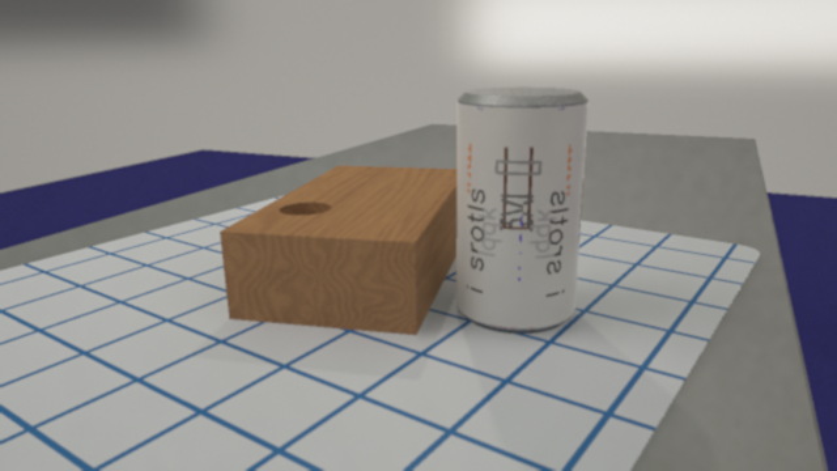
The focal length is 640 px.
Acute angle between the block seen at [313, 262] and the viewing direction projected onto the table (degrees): 13°
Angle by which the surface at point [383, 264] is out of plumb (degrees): 0°
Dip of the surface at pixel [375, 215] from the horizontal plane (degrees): 0°
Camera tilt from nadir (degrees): 73°
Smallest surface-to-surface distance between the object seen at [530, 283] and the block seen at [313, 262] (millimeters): 15 millimeters
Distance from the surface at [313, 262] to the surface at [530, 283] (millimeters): 113 millimeters
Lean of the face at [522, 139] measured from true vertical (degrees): 0°
